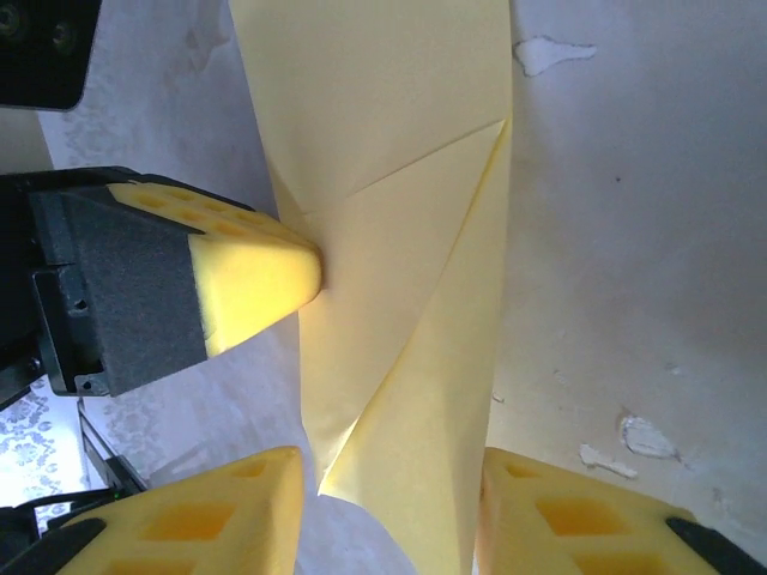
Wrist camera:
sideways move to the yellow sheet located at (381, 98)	left by 1 millimetre
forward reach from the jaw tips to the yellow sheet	61 millimetres
